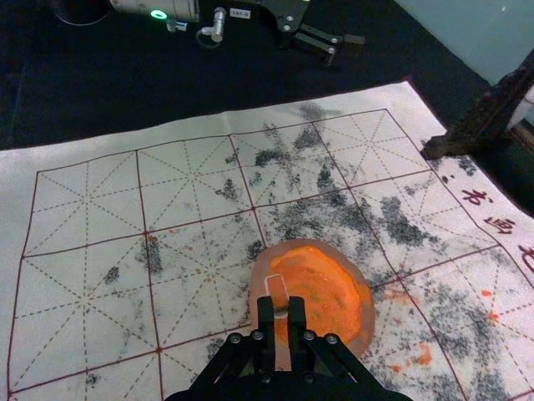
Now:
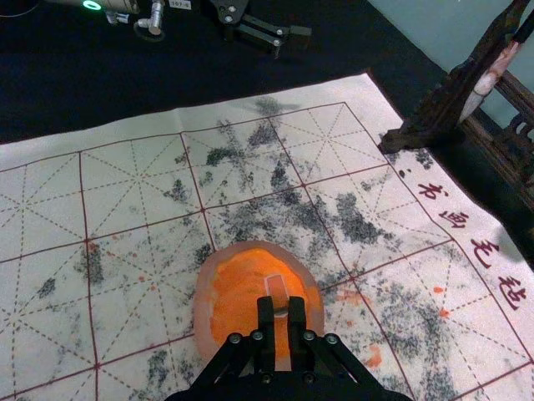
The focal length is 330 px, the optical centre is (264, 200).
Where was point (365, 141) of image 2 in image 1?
[408, 147]
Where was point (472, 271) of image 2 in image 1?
[521, 276]
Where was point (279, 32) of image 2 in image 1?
[334, 40]
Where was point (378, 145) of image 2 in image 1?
[420, 151]
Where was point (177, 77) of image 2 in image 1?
[224, 82]
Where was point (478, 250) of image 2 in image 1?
[526, 256]
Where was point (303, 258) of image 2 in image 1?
[350, 257]
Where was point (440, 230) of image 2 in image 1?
[486, 235]
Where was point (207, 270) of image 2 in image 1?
[259, 265]
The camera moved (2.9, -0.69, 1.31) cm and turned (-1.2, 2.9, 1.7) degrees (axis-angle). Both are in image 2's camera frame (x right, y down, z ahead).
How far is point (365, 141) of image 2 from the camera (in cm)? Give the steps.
Same point in image 1: (408, 147)
Lens distortion: small
With the camera's turn undone = (408, 147) rotated by (1.2, -2.9, -1.7) degrees = (387, 137)
Parallax in x = 387 - 365 = 22 px
Pixels from centre = 387 - 264 = 123 px
Depth = (focal length · move right - pixels from centre · move ahead) / parallax = (330 · 2.9 - 123 · 1.31) / 22 = (957 - 161.13) / 22 = 795.87 / 22 = 36.2 cm
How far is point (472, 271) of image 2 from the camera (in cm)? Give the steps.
Same point in image 1: (521, 276)
Lens distortion: small
With the camera's turn undone = (521, 276) rotated by (1.2, -2.9, -1.7) degrees = (496, 259)
Parallax in x = 496 - 472 = 24 px
Pixels from centre = 496 - 264 = 232 px
Depth = (focal length · move right - pixels from centre · move ahead) / parallax = (330 · 2.9 - 232 · 1.31) / 24 = (957 - 303.92) / 24 = 653.08 / 24 = 27.2 cm
